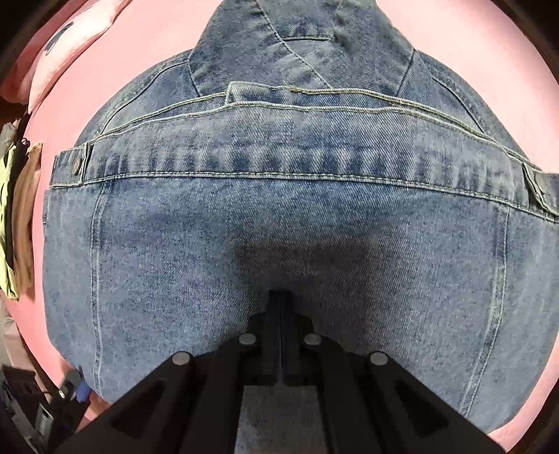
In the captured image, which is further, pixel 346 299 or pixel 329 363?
pixel 346 299

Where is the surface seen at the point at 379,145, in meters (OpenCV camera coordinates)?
(0.050, -0.048, 0.093)

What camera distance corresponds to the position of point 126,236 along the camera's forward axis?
0.389ft

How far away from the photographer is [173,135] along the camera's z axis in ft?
0.362

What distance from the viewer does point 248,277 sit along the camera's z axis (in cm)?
10.6

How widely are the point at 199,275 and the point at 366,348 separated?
98 mm

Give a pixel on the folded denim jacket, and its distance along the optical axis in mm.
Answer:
[280,216], 103 mm

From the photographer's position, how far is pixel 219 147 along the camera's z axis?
105mm

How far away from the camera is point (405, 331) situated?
9.2 centimetres

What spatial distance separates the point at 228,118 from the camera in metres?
0.105

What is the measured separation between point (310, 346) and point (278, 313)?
0.94 inches

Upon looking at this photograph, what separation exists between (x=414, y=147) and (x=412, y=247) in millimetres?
53

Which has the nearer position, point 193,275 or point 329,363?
point 329,363

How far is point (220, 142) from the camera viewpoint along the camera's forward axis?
4.14 inches

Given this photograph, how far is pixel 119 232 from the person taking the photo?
11.9 cm

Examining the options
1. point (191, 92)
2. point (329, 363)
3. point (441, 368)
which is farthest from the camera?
point (191, 92)

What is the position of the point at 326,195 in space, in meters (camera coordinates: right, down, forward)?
(0.022, -0.021, 0.100)

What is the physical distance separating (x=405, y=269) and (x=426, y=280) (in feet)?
0.048
